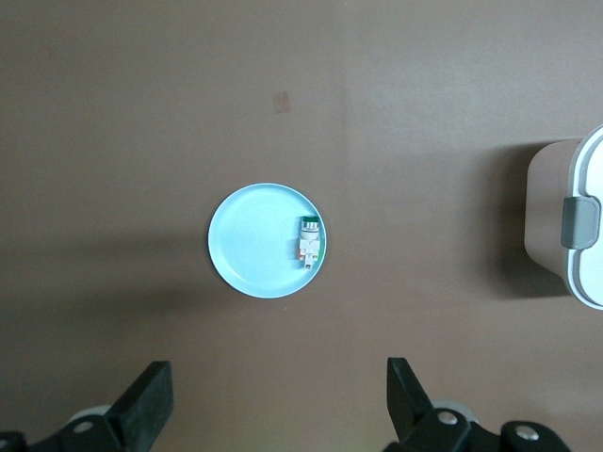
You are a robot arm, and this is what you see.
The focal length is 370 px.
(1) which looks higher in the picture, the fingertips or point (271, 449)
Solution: the fingertips
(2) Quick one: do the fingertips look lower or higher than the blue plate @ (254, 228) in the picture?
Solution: lower
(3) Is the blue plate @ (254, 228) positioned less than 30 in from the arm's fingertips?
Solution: yes
